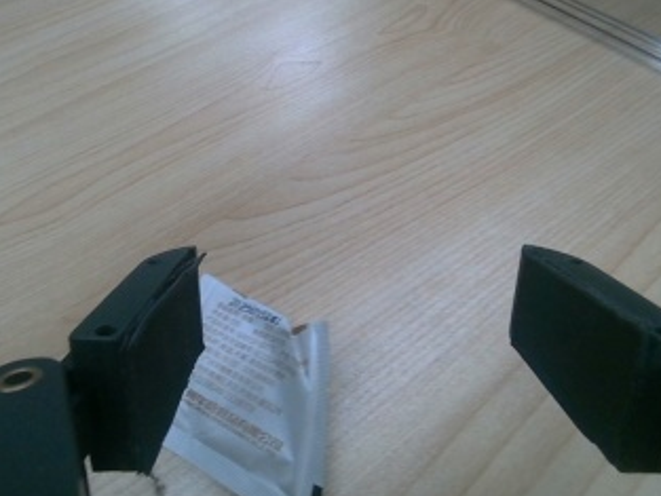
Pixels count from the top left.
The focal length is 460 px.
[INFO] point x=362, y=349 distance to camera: 14.0 cm
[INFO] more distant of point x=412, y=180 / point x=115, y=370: Point x=412, y=180
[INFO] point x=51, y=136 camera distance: 18.7 cm
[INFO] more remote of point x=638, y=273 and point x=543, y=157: Point x=543, y=157
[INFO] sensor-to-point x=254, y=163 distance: 18.1 cm
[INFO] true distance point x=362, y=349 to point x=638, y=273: 9.7 cm
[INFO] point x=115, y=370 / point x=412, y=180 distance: 13.6 cm
